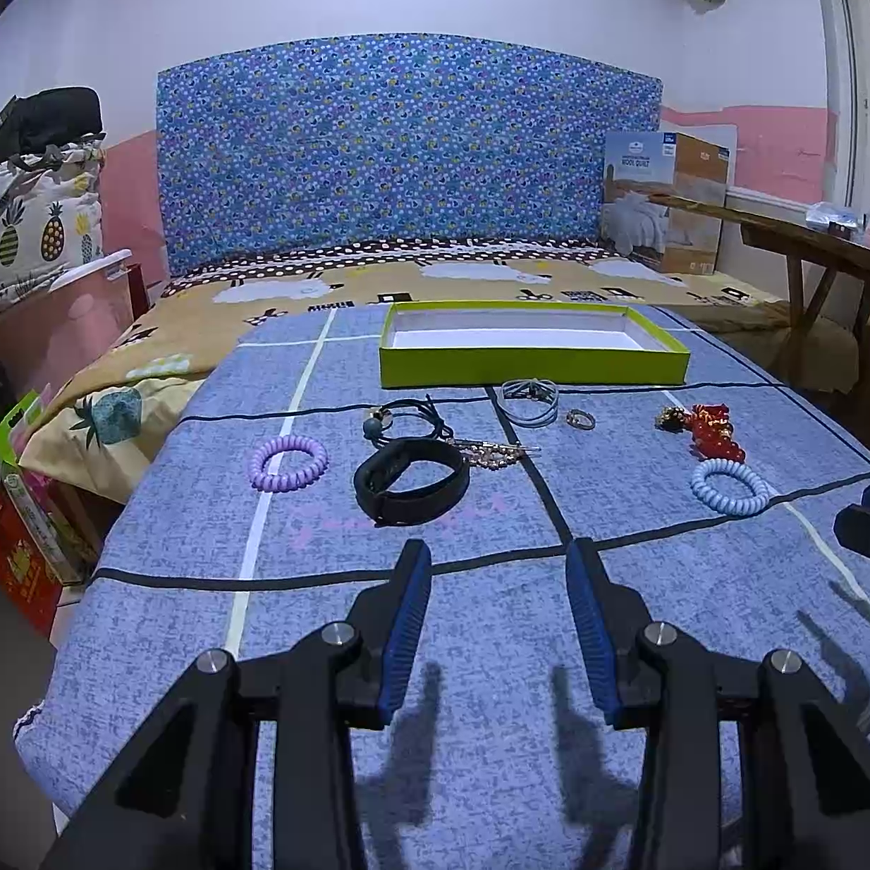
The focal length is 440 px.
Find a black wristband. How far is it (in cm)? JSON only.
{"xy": [418, 505], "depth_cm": 21.6}
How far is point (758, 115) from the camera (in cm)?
106.2
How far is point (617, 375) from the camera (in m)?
0.370
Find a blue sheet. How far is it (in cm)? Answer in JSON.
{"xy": [496, 766], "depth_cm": 11.5}
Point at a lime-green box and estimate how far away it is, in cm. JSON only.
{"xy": [551, 330], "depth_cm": 49.2}
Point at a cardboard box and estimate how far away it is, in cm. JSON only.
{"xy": [645, 165], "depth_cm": 124.1}
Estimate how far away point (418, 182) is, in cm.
132.5
